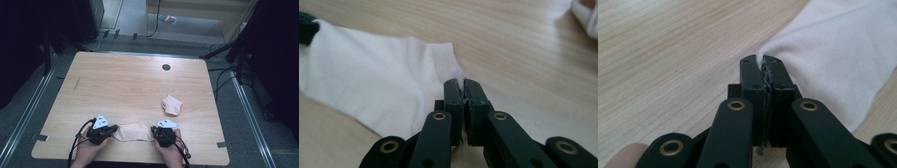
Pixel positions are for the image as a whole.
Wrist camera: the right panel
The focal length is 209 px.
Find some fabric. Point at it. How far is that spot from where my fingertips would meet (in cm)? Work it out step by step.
Where the fingertips would meet: pixel (756, 84), depth ≈ 11.4 cm
Fabric: pixel (846, 36), depth ≈ 12.8 cm
Forward = object depth - fingertip depth = 12.8 - 11.4 = 1.4 cm
Right of the fingertips ≈ 5.7 cm
Down from the fingertips ≈ -2.8 cm
Total distance = sqrt(forward^2 + right^2 + down^2) = sqrt(1.4^2 + 5.7^2 + (-2.8)^2) = 6.5 cm
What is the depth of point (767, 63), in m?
0.098
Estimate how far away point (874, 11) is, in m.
0.153
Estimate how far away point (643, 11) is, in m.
0.137
